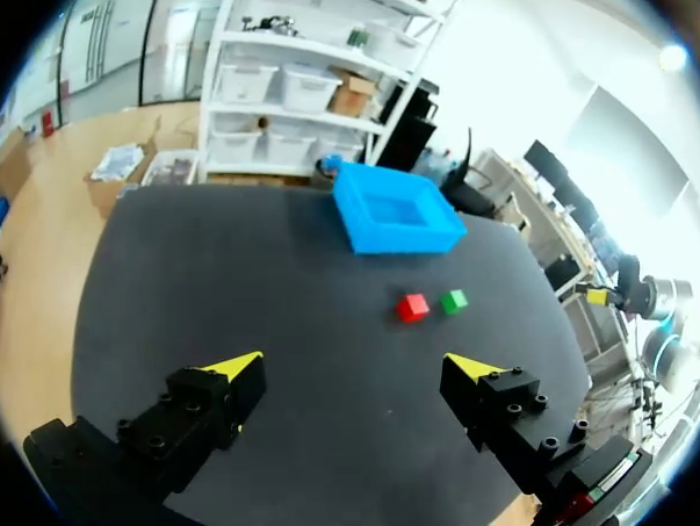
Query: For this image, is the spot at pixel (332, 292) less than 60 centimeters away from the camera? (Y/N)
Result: Y.
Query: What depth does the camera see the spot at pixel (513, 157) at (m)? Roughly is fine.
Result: About 2.42 meters.
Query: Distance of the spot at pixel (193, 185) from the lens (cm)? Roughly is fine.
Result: About 35 centimeters.
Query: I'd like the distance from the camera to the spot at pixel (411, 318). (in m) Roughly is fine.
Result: About 0.34 meters.
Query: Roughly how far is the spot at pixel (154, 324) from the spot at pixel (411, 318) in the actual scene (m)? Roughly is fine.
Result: About 0.34 meters.
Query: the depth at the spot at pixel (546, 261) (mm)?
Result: About 2321 millimeters.
